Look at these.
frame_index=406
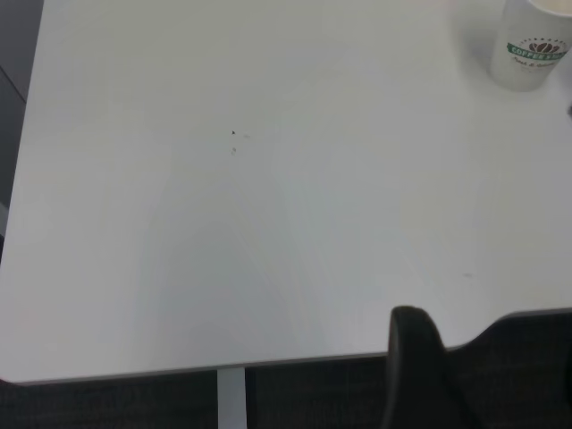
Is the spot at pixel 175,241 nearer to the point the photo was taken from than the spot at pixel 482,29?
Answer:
yep
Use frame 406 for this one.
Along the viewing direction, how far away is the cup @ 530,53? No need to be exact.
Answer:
56 cm
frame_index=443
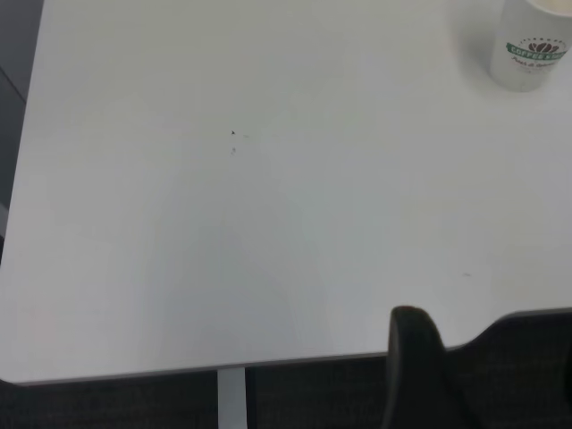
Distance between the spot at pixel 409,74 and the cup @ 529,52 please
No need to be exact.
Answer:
12 cm
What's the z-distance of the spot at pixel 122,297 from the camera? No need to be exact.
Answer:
51 cm
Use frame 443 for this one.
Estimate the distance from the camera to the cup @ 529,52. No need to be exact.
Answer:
56 cm
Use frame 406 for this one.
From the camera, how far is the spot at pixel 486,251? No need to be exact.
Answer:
52 cm
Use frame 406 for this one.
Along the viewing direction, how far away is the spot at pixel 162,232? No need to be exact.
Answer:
54 cm
